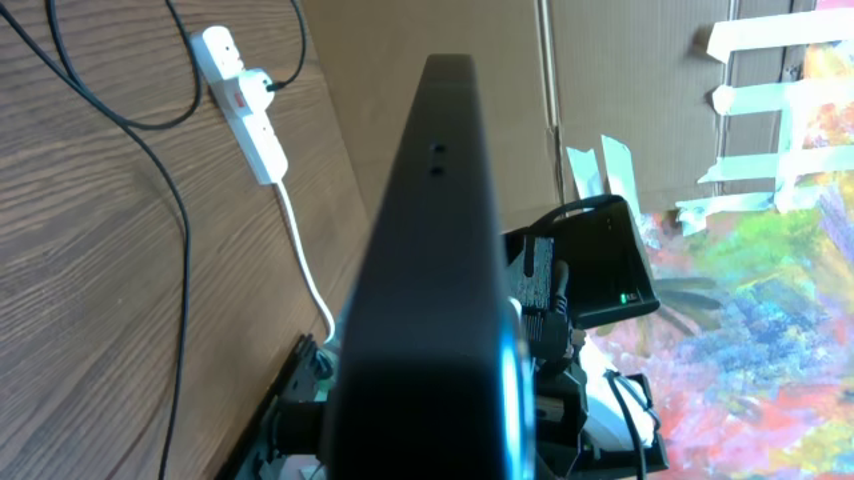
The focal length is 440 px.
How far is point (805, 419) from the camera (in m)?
1.149
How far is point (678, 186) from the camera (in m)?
0.887
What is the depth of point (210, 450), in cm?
46.9
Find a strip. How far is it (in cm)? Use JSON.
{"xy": [822, 26], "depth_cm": 71.9}
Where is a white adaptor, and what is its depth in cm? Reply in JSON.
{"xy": [238, 84], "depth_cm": 52.4}
